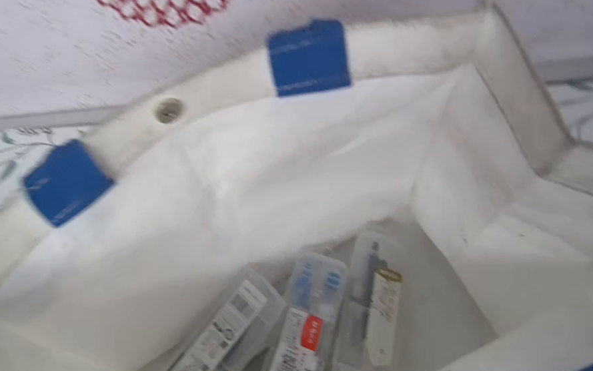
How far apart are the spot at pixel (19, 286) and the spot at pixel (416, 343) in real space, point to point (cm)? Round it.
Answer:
30 cm
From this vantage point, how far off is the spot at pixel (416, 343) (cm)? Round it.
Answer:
39 cm
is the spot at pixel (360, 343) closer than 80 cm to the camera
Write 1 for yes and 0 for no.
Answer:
1
